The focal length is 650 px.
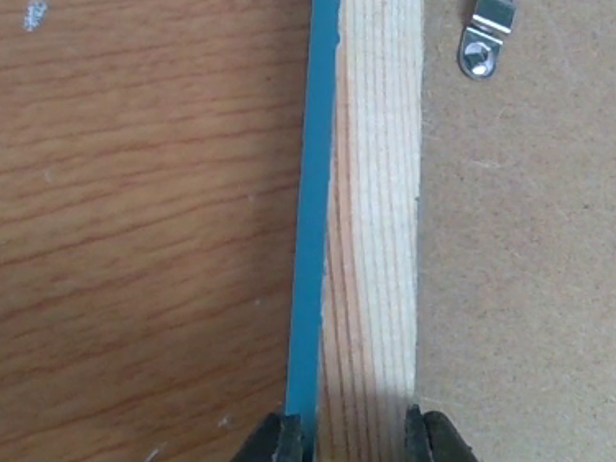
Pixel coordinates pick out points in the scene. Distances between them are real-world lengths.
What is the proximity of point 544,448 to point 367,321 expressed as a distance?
47 mm

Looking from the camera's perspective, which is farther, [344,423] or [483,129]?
[483,129]

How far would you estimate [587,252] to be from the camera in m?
0.123

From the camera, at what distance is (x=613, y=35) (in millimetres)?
132

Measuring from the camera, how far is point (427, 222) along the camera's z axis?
0.377 feet

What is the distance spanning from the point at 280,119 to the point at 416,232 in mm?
32

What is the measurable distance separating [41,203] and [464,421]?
0.079m

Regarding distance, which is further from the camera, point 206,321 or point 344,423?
point 206,321

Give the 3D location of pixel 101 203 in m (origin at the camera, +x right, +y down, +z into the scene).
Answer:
(-0.033, -0.005, 0.105)

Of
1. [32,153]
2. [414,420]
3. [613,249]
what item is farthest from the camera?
[613,249]

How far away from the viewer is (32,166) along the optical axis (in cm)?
10.3

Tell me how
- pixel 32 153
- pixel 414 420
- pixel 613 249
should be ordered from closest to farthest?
1. pixel 414 420
2. pixel 32 153
3. pixel 613 249

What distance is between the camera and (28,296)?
0.101 m

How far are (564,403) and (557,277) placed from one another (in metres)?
0.023

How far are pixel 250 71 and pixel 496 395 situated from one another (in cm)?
7.3

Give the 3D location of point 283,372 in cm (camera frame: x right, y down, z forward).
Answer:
(-0.4, 2.4, 10.9)

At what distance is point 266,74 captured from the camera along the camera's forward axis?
11.5 cm

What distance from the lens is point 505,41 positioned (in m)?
0.124

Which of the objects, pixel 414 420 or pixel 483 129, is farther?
pixel 483 129

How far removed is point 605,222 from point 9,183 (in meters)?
0.108

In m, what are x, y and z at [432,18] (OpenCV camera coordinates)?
(0.024, -0.041, 0.121)

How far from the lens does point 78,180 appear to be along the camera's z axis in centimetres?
10.5

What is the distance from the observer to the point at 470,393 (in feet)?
0.369
